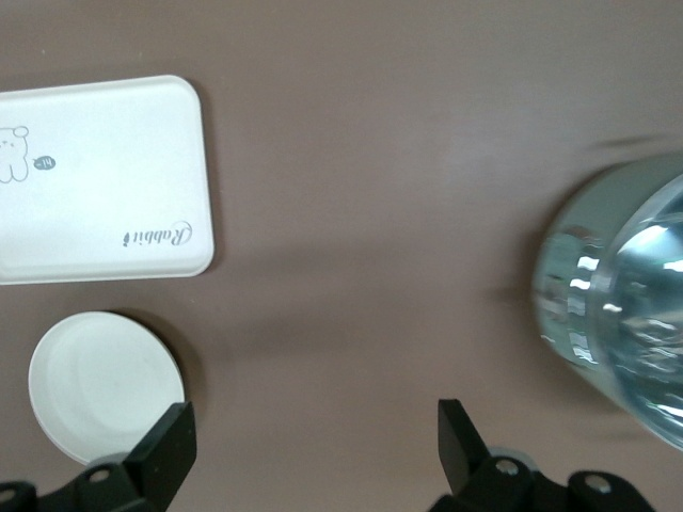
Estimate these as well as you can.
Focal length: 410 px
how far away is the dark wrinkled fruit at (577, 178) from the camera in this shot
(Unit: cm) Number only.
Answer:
Not in frame.
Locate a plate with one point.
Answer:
(105, 384)
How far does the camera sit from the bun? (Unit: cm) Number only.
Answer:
Bun not found.
